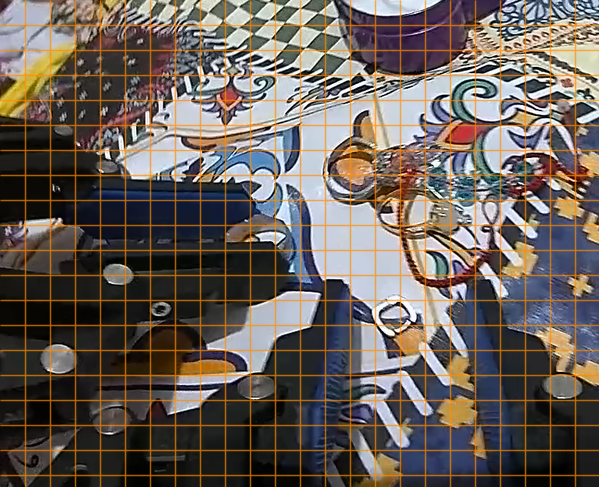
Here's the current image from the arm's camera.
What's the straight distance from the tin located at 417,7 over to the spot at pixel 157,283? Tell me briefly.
Around 17.3 cm.
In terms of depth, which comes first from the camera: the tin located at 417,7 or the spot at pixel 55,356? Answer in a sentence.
The spot at pixel 55,356 is closer.
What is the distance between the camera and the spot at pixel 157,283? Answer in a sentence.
I'd say 11.0 cm.
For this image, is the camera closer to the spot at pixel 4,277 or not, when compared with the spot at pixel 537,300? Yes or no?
Yes
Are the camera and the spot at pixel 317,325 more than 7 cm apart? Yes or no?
Yes
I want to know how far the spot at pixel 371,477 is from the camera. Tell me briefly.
Around 9.6 cm.
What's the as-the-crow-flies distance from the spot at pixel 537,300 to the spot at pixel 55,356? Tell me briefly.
About 11.4 cm apart.
